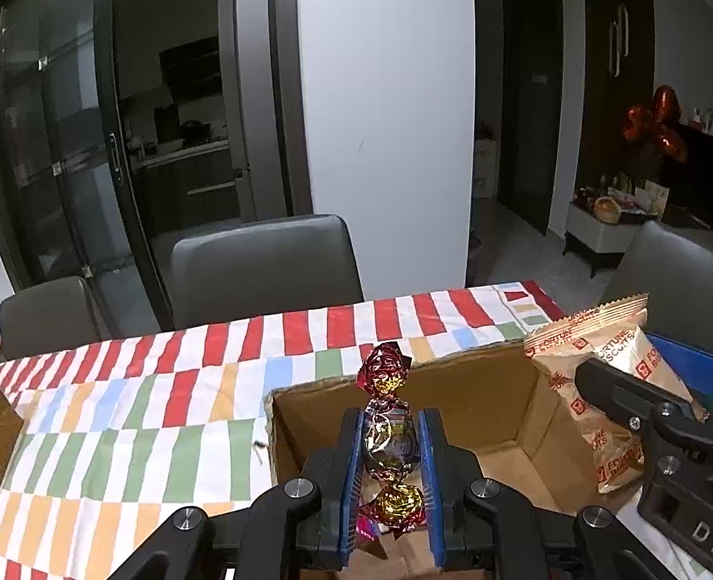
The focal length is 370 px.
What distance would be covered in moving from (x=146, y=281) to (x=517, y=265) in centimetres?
211.3

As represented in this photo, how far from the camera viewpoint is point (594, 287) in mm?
1941

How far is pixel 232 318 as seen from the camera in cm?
68.7

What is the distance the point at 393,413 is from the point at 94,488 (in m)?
0.44

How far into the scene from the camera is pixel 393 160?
124.4cm

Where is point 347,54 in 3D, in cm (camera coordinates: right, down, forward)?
(-4.7, -77.7, 103.4)

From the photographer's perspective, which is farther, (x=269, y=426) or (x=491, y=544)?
(x=269, y=426)

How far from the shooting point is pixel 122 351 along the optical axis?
552 millimetres

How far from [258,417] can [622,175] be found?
8.887 feet

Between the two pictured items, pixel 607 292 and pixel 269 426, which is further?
pixel 607 292

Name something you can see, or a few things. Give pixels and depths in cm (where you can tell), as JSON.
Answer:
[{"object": "foil-wrapped candy string", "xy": [389, 440]}, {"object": "open brown cardboard box", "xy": [483, 409], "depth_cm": 30.0}]

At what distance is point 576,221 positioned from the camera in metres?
2.11

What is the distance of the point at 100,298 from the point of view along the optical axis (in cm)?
148.2

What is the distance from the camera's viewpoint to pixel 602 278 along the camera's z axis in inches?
79.21

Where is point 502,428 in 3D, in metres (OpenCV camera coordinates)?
(0.143, 0.135, 0.324)

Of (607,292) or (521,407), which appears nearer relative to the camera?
(521,407)

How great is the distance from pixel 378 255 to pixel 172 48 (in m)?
2.92

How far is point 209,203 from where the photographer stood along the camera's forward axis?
3137mm
